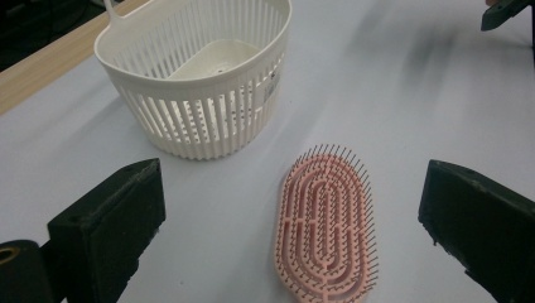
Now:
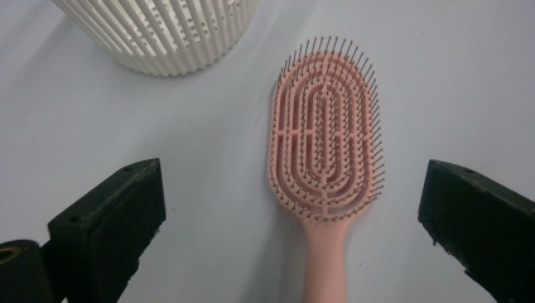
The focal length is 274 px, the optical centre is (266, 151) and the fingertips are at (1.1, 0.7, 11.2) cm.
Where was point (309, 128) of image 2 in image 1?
[313, 218]
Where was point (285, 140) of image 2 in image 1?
[292, 227]
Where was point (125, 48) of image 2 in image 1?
[157, 131]
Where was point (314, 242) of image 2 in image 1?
out of view
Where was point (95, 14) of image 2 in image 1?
[140, 101]
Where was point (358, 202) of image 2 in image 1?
[356, 291]
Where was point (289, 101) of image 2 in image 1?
[296, 192]
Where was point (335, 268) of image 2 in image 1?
out of view
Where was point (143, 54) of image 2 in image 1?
[170, 139]
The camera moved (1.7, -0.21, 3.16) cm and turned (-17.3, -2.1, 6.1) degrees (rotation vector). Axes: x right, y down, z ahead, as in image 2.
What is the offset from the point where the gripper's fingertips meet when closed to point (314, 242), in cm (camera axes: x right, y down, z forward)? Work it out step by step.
Match in image 1: out of view, so can't triangulate
Estimated depth ≈ 15.4 cm
Right of the camera = (x - centre x) · depth / focal length = (314 - 266) · 15.4 / 274 = 2.7 cm
Down from the camera = (y - centre y) · depth / focal length = (242 - 151) · 15.4 / 274 = 5.1 cm
Offset = (right, down, depth) - fingertips = (2.7, 5.1, 15.4) - (1.1, 0.7, 11.2) = (1.6, 4.4, 4.2) cm
Would the fingertips close on that exact spot? no
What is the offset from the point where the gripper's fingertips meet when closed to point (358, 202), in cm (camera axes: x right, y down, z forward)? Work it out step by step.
Match in image 1: (356, 291)
Lens distortion: small, but the shift is too small to rely on once the turn is undone
Estimated depth ≈ 16.6 cm
Right of the camera = (x - centre x) · depth / focal length = (358 - 266) · 16.6 / 274 = 5.6 cm
Down from the camera = (y - centre y) · depth / focal length = (202 - 151) · 16.6 / 274 = 3.1 cm
Offset = (right, down, depth) - fingertips = (5.6, 3.1, 16.6) - (1.1, 0.7, 11.2) = (4.5, 2.4, 5.4) cm
Would the fingertips close on that exact spot? no
